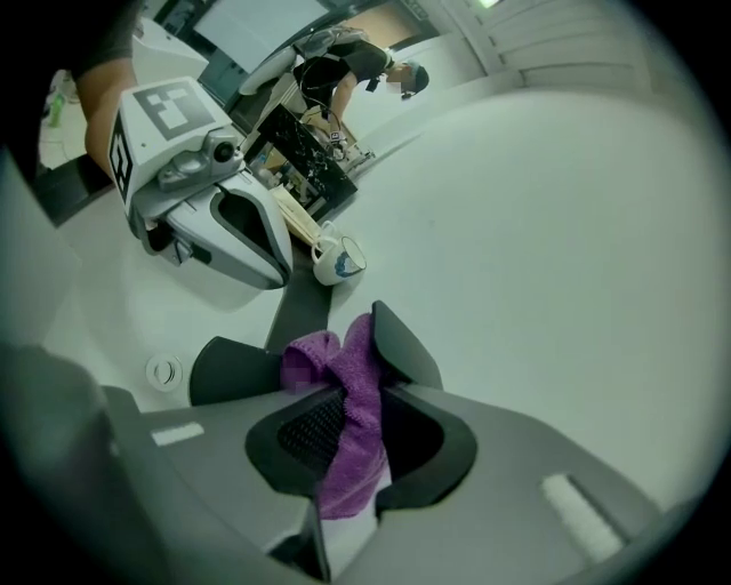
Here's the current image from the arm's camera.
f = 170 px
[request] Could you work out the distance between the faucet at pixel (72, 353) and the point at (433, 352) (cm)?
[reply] No faucet in this image
[request] Does this frame include the purple cloth? (yes/no)
[reply] Yes
